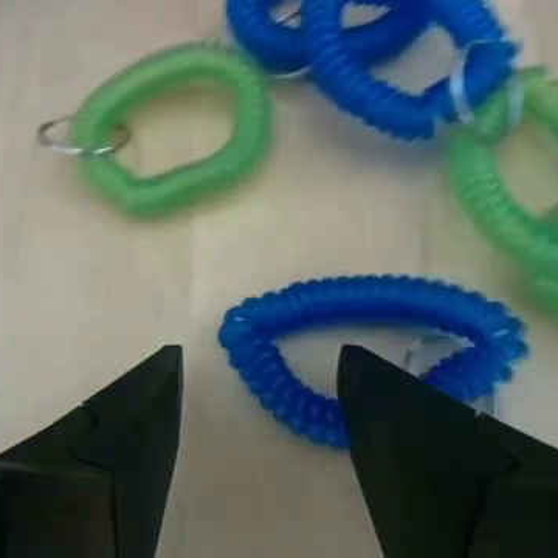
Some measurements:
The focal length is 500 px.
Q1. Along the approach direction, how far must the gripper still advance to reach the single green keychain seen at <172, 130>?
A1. 50 mm

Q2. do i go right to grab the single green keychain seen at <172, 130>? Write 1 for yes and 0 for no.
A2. 0

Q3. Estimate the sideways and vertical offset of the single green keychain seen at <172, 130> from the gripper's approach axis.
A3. left by 20 mm; up by 48 mm

